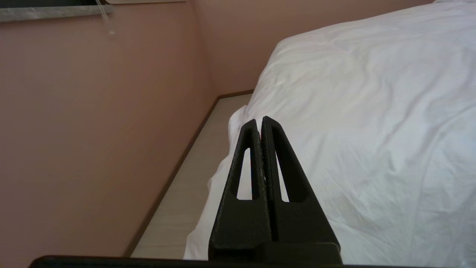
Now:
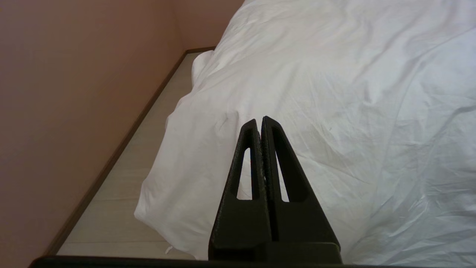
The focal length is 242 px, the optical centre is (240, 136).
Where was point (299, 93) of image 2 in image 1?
[328, 162]
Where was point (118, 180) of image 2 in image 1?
[160, 225]
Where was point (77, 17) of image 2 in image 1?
[129, 81]
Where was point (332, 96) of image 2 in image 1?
[358, 165]
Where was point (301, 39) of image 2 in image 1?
[326, 105]
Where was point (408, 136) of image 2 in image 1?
[436, 204]
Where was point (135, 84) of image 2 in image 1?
[174, 132]
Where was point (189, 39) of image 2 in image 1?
[221, 85]
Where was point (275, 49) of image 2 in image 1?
[303, 116]
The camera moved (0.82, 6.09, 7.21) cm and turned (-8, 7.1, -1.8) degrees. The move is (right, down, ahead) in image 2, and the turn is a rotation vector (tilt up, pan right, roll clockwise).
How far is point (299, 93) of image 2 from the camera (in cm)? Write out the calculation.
In image 1: (328, 162)
Lens distortion: small
Corrected for the turn = (328, 162) rotated by (8, -7.1, 1.8) degrees = (295, 130)
Parallax in y = 130 - 93 = 37 px
Pixels from centre = 130 - 136 = -6 px
Depth = (focal length * move down - pixels from centre * move ahead) / parallax = (242 * 6.09 - (-6) * 7.21) / 37 = (1473.78 - (-43.26)) / 37 = 1517.04 / 37 = 41.0 cm
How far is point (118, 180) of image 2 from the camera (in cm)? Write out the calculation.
In image 1: (160, 225)
Lens distortion: small
Corrected for the turn = (160, 225) rotated by (8, -7.1, 1.8) degrees = (127, 189)
Parallax in x = 127 - 118 = 9 px, too small to triangulate
Depth by eye: about 119.2 cm
